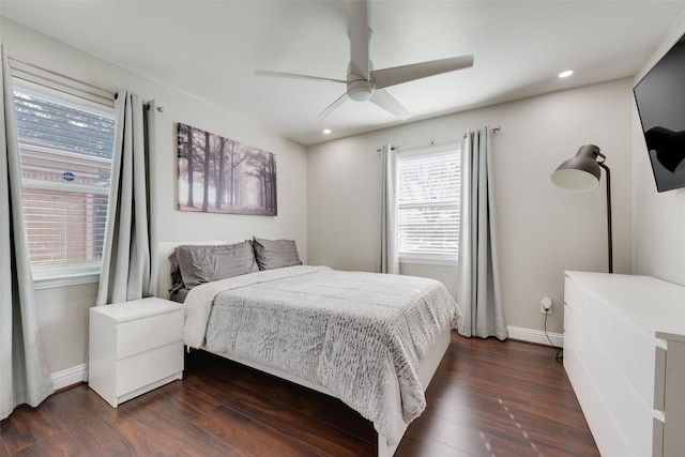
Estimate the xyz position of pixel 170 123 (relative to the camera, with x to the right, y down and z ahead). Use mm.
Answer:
(-1673, -1022, 2652)

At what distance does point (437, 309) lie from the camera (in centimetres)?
212

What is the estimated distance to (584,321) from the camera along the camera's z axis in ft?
5.68

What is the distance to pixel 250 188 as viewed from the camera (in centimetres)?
344

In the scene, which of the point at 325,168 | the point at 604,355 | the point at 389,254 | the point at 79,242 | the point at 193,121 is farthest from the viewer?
the point at 325,168

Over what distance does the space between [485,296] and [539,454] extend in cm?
165

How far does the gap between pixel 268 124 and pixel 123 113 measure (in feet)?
5.36

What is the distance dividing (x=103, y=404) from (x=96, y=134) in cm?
202

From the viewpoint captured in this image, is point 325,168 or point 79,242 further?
point 325,168

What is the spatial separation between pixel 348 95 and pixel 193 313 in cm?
200

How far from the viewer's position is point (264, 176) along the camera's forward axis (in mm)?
3617

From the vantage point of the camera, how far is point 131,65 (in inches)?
90.5

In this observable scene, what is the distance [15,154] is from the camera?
5.61 feet

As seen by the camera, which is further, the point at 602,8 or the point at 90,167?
the point at 90,167

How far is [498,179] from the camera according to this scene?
116 inches

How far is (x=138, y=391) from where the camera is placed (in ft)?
6.19

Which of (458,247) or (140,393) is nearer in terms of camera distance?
(140,393)

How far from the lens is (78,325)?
81.7 inches

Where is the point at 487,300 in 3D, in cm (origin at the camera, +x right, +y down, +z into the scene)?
(156, 77, 293)

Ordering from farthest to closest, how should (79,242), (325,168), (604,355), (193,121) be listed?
(325,168)
(193,121)
(79,242)
(604,355)

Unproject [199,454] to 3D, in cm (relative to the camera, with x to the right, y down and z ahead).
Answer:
(-73, 116, 140)

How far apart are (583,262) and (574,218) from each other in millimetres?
425

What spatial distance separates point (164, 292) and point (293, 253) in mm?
1446
